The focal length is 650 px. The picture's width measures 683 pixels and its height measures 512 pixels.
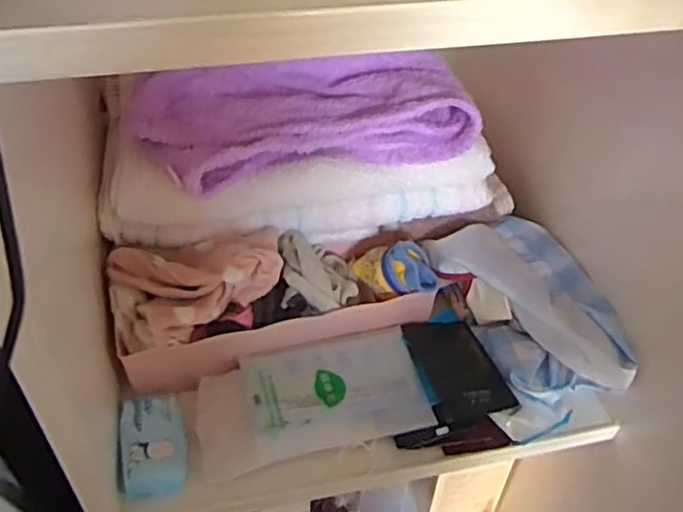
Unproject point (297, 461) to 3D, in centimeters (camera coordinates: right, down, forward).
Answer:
(-3.3, 15.6, 49.5)

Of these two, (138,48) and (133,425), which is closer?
(138,48)

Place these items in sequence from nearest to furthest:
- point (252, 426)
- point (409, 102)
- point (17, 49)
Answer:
point (17, 49) → point (252, 426) → point (409, 102)

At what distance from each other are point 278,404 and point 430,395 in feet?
0.413

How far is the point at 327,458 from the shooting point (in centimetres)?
50.3

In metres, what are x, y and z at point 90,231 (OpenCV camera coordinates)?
(-0.202, -0.020, 0.526)

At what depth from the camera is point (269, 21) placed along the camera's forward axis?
255 mm

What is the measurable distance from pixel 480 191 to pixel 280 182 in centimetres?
18.3

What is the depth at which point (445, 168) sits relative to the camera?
0.568m

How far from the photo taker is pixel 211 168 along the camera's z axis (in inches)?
20.24

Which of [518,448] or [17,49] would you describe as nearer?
[17,49]

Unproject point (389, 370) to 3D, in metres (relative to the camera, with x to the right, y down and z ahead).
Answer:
(0.039, 0.095, 0.541)

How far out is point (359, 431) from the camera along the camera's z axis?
0.509 metres

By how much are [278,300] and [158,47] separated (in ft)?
1.063

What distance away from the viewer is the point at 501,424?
51.3cm

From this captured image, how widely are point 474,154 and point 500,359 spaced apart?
0.179 meters

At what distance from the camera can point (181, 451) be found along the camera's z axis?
49.9cm

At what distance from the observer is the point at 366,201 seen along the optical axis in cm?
57.1

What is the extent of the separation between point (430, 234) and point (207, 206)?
8.24 inches

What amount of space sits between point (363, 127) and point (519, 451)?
0.290 metres

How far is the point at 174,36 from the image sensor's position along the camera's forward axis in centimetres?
24.6

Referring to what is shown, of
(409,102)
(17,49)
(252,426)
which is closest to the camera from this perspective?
(17,49)
